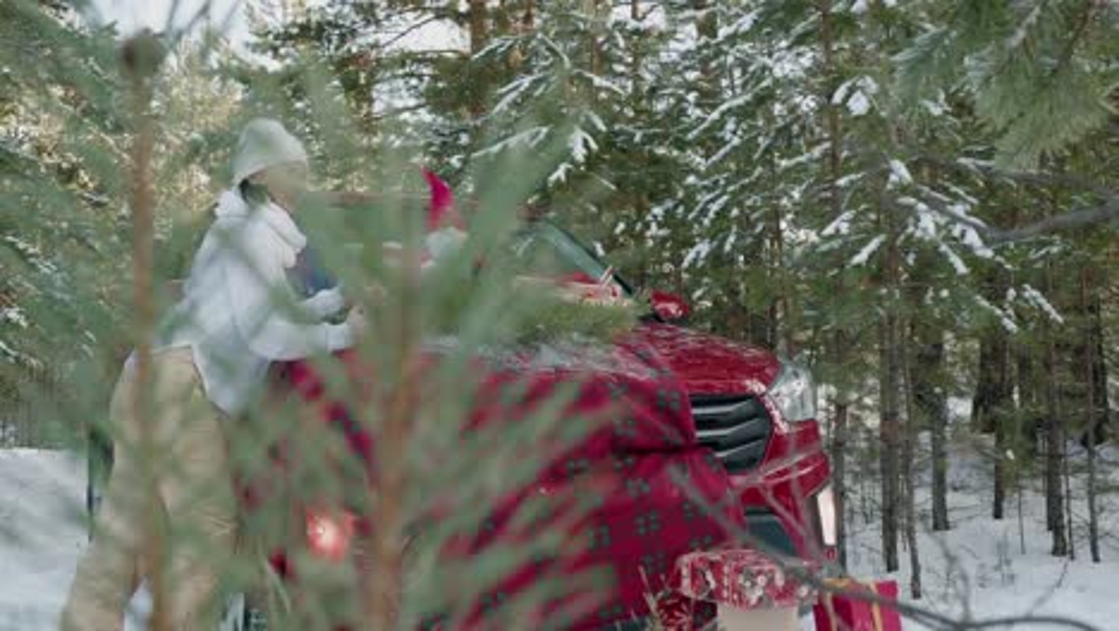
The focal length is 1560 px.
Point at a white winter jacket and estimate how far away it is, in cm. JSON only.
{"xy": [249, 304], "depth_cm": 450.1}
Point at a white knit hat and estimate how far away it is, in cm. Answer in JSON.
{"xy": [266, 149], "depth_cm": 452.6}
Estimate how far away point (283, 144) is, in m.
4.51
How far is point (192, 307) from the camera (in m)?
4.44
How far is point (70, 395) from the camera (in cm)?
443.8
